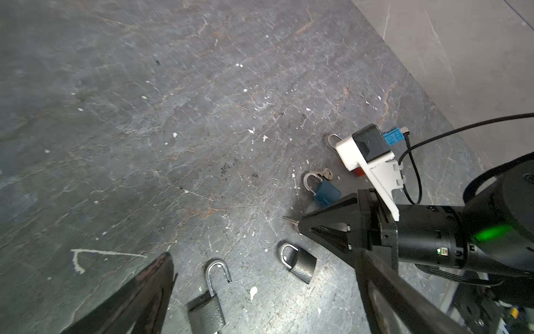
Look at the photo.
Q: If you average the pixel positions of the closed grey padlock at (300, 266) and the open-shackled padlock at (206, 307), is the result to the left or right of the open-shackled padlock at (206, 307)?
A: Right.
Q: From the camera's spot, on which side of the open-shackled padlock at (206, 307) should I tell someone to look for the closed grey padlock at (300, 266), left or right?
A: Right.
